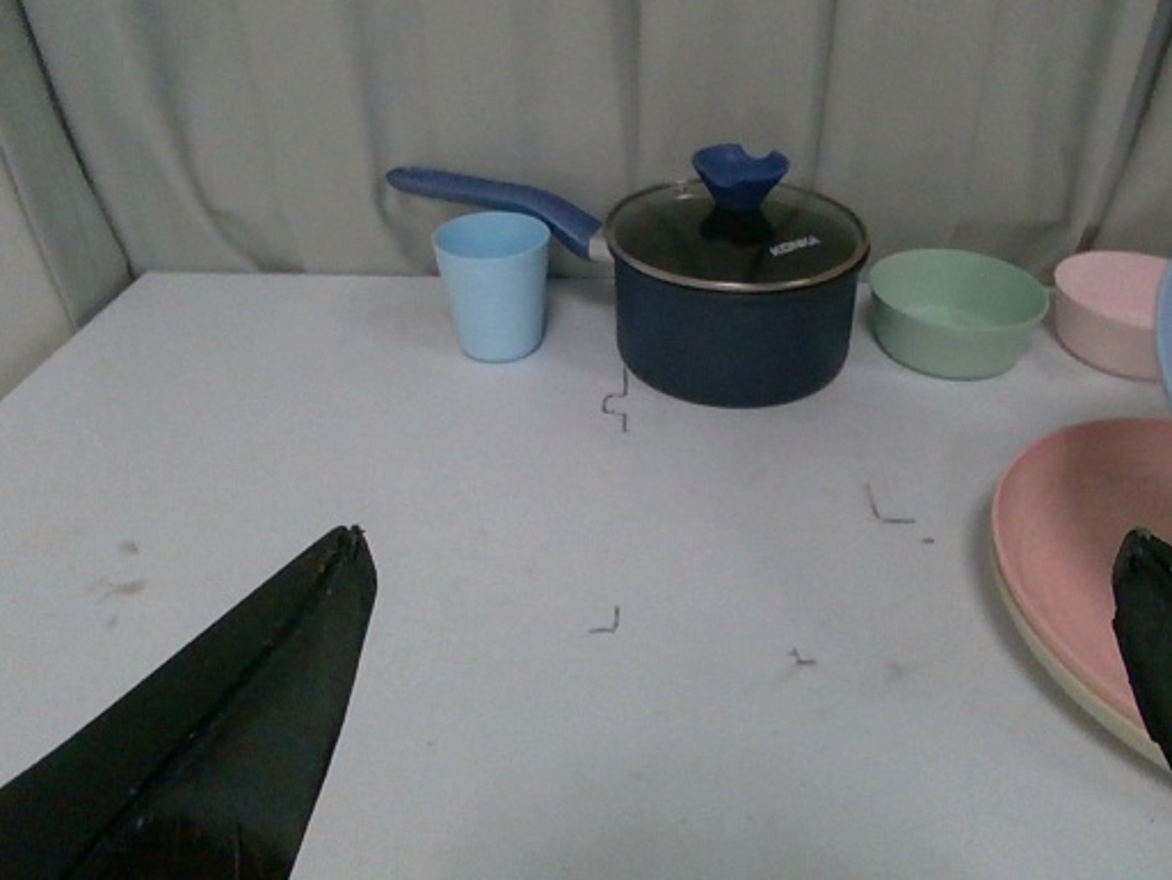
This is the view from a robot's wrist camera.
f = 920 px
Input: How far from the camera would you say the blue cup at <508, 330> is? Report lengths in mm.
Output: 609 mm.
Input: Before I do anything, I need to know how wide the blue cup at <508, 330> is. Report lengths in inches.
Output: 2.5 in.
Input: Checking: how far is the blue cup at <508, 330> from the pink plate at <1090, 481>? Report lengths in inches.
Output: 14.2 in.
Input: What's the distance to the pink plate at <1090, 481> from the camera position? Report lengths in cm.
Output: 47.5 cm.
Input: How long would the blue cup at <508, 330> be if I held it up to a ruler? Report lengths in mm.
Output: 101 mm.
